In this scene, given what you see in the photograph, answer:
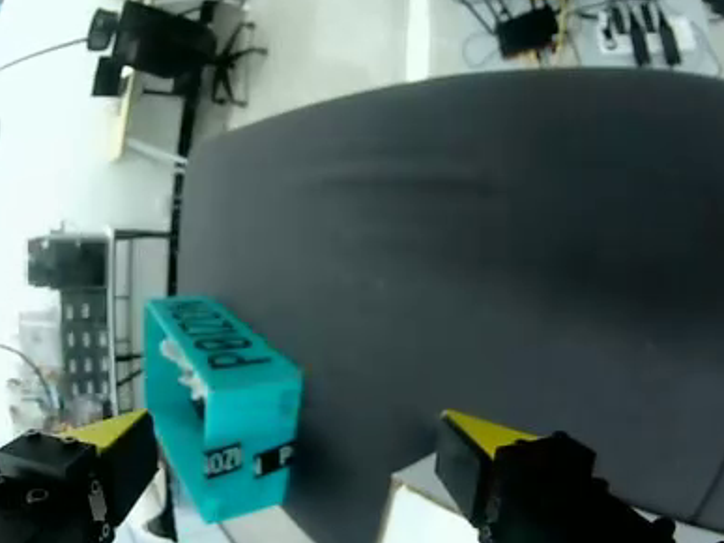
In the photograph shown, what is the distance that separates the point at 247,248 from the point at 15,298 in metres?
2.893

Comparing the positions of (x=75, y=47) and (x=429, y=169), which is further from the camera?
(x=75, y=47)

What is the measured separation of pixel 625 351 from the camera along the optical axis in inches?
10.55

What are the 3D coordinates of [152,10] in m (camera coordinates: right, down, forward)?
(-1.154, -1.548, 1.695)

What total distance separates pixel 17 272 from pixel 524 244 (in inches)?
131.69

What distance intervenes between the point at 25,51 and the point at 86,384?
276.3 centimetres

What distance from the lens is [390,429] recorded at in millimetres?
457

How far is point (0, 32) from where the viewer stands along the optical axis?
5.465 feet

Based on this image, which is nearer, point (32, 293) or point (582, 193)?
point (582, 193)

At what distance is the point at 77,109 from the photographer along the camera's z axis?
2298 millimetres

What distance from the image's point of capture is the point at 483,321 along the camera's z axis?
37.1 centimetres

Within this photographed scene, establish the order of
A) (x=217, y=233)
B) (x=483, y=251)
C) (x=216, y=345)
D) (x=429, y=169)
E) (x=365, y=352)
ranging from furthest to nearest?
(x=217, y=233)
(x=216, y=345)
(x=365, y=352)
(x=429, y=169)
(x=483, y=251)

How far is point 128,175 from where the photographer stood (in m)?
2.705

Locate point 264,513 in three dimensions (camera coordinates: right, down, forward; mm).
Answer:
(-583, 1606, 2199)

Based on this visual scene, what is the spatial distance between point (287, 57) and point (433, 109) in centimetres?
194.1

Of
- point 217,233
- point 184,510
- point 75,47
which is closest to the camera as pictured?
point 217,233

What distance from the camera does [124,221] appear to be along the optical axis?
2.758 metres

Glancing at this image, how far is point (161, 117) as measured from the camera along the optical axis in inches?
112.71

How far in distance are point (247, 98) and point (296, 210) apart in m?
2.072

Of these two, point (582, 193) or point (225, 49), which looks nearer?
point (582, 193)

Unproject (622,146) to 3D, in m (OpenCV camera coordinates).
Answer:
(0.221, -0.100, 0.266)

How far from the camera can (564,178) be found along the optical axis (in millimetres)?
309

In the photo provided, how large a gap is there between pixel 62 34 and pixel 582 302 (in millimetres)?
3622
